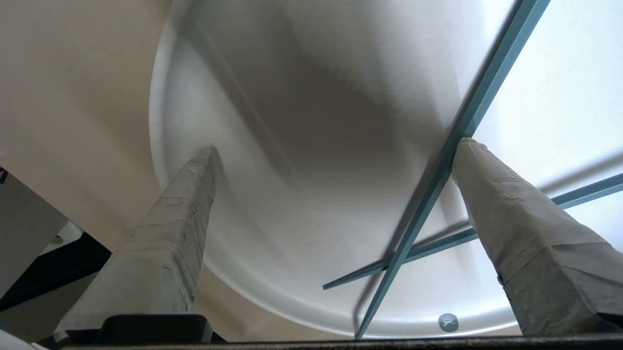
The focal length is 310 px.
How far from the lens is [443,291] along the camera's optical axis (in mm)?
172

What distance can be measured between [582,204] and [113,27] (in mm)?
203

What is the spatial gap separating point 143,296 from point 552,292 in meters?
0.087

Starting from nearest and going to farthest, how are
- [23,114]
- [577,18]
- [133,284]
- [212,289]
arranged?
[133,284] < [577,18] < [23,114] < [212,289]

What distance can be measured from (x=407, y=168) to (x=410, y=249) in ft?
0.167

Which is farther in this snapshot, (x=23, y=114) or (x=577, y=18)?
(x=23, y=114)

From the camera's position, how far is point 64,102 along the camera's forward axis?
132mm

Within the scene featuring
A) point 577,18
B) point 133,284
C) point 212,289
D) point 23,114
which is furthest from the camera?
point 212,289

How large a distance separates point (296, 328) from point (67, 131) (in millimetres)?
179

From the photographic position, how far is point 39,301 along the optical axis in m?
0.281

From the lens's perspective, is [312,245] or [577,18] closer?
[577,18]

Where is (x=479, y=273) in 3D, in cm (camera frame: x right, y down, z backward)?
(8.7, 5.2, -16.4)

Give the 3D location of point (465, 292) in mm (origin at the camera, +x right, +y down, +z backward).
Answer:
(82, 63, -170)

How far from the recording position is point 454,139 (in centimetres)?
13.0

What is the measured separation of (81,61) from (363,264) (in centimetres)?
16.4

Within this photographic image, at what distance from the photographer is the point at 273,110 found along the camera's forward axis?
0.399 feet

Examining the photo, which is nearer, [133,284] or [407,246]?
[133,284]

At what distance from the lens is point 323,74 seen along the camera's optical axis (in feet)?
0.370

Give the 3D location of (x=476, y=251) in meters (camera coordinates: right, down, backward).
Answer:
(0.084, 0.039, -0.163)

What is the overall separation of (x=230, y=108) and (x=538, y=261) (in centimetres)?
10.8

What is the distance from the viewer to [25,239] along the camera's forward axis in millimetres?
210

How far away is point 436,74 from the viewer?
0.119 meters

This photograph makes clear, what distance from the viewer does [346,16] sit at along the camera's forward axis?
0.110 metres
